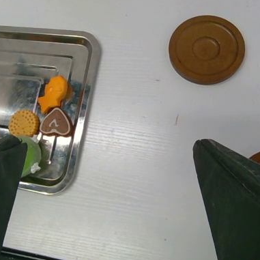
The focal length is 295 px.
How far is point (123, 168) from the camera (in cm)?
41.9
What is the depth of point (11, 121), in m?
0.457
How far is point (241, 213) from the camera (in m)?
0.096
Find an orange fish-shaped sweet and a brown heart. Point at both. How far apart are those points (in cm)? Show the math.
Orange fish-shaped sweet: at (55, 93), depth ≈ 45.0 cm
Brown heart: at (57, 121), depth ≈ 44.4 cm
Gap in the image plane ≈ 4.2 cm
Depth gap = 45.0 - 44.4 = 0.6 cm
Distance = √(gap in the image plane² + depth gap²) = √(4.2² + 0.6²) = 4.2 cm
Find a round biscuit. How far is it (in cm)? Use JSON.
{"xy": [24, 123], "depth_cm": 45.1}
